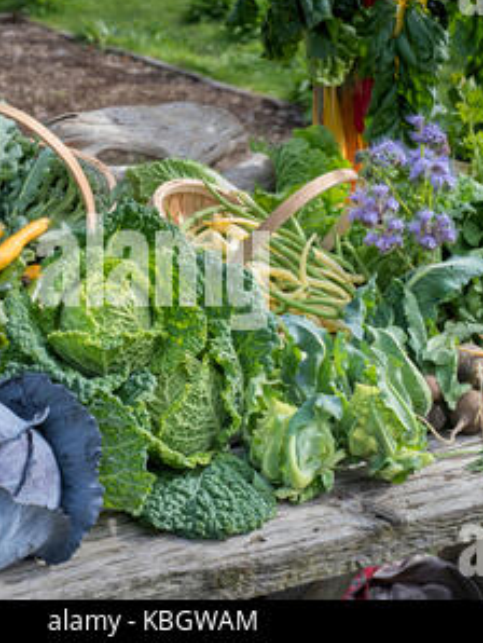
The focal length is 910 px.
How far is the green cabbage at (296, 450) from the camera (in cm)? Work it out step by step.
Endpoints: (306, 400), (306, 500)
Real size ≈ 18.7 cm
Size in the image = 500 - 400 = 100 px
Distance from the camera = focal length · real size / size in the image = 910 · 18.7 / 100 = 170.2 cm
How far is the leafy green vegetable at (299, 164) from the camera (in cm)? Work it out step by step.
Endpoints: (265, 190), (341, 154)
Real size ≈ 25.5 cm
Size in the image = √((341 - 265)² + (190 - 154)²) = 84 px
Distance from the camera = focal length · real size / size in the image = 910 · 25.5 / 84 = 276.2 cm
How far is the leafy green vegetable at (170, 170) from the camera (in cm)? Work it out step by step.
Endpoints: (120, 190), (213, 170)
Real size ≈ 27.3 cm
Size in the image = √((213 - 120)² + (190 - 170)²) = 95 px
Distance from the camera = focal length · real size / size in the image = 910 · 27.3 / 95 = 261.5 cm
